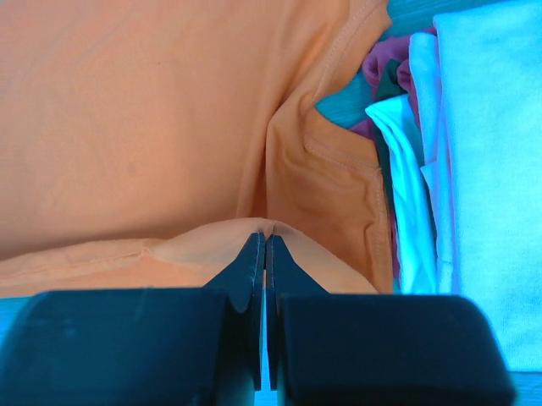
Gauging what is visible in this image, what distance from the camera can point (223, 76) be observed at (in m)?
0.31

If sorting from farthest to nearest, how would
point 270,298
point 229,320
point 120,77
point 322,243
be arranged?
point 120,77 > point 322,243 > point 270,298 > point 229,320

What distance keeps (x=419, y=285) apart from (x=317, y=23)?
0.736 ft

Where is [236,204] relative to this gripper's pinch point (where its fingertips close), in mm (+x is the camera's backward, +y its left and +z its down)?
(-177, 32, -16)

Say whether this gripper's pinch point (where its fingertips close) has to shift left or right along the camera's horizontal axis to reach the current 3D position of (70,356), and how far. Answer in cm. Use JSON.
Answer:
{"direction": "left", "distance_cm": 1.6}

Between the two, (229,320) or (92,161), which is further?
(92,161)

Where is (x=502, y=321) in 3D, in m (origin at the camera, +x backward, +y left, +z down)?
(-0.175, -0.123, 0.064)

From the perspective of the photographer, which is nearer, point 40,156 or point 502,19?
point 502,19

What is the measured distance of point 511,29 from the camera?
7.14 inches

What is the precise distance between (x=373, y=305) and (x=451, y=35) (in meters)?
0.21

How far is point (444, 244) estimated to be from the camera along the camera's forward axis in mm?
191

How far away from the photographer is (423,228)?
0.22 m

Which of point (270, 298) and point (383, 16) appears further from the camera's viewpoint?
point (383, 16)

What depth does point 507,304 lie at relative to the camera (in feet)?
0.57

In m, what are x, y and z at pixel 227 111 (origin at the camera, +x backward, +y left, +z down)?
(-0.315, 0.043, -0.087)

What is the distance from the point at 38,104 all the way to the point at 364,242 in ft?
1.28

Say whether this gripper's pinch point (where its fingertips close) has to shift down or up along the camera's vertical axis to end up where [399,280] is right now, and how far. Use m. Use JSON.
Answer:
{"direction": "down", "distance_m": 0.046}

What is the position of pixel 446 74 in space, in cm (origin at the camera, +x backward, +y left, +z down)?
(-18.7, -9.9, -7.3)

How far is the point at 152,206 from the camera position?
0.35 m

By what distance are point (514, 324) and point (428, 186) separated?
0.09 m

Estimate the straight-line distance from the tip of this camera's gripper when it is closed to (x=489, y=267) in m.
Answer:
0.12

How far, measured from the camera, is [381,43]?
9.59 inches

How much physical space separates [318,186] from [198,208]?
0.12 m

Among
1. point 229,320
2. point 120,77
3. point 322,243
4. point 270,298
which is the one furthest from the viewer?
point 120,77

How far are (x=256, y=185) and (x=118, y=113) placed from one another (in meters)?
0.17

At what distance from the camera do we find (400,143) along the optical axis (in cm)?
23.0

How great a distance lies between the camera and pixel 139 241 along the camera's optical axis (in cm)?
35.7
